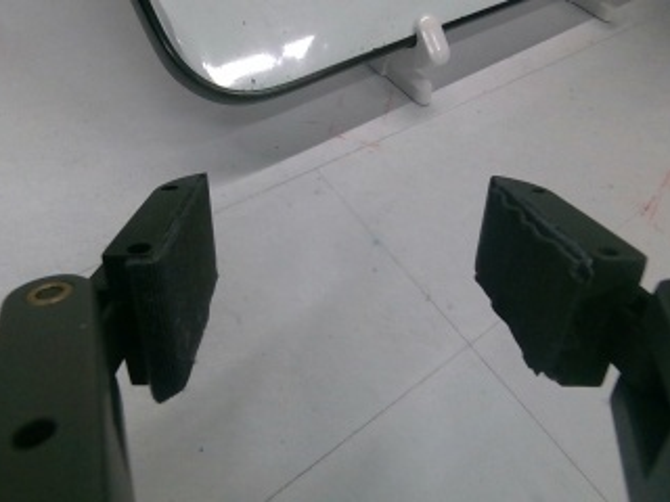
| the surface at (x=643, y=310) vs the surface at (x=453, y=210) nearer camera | The surface at (x=643, y=310) |
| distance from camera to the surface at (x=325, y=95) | 21.9 cm |
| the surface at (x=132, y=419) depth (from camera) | 12.7 cm |
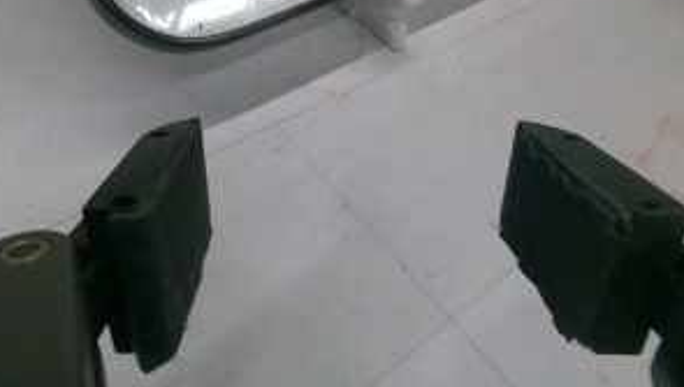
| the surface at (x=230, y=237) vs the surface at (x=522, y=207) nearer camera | The surface at (x=522, y=207) |
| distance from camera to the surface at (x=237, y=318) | 14.2 cm |
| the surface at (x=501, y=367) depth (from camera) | 14.8 cm |
